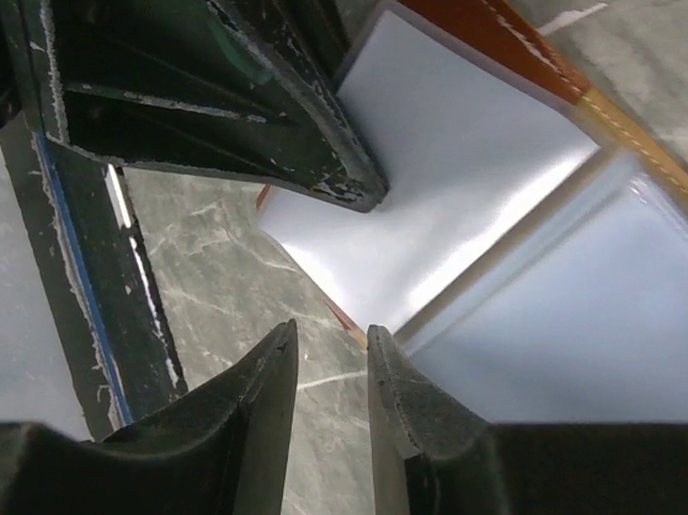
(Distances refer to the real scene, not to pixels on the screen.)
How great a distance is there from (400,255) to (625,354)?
6.6 cm

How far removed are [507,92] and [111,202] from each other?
213 millimetres

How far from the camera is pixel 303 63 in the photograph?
11.5cm

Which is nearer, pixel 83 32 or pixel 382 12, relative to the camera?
pixel 83 32

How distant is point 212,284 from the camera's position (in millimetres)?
235

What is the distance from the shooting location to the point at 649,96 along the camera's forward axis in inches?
4.66

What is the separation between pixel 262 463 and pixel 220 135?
8.2 cm

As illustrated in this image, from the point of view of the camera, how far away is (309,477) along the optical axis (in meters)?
0.217

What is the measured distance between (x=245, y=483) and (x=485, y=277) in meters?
0.090

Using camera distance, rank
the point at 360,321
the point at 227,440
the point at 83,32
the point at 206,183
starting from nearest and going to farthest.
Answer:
the point at 227,440, the point at 83,32, the point at 360,321, the point at 206,183

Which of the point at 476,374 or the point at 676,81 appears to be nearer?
the point at 676,81

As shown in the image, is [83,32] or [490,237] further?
[490,237]

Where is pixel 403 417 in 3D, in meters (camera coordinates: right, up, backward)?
(0.009, -0.024, -0.081)

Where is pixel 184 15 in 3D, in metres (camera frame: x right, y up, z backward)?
(-0.032, 0.048, -0.108)

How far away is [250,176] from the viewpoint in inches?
5.60

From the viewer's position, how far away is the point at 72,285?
0.313 m

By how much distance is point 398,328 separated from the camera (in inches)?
6.60

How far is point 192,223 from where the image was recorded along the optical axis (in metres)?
0.235

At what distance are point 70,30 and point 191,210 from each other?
0.438 feet

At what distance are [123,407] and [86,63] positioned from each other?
244mm

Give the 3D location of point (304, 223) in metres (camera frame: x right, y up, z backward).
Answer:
(-0.013, 0.012, -0.181)

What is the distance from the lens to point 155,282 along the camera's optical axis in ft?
0.863

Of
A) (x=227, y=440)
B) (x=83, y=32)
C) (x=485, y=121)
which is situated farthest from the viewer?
(x=485, y=121)
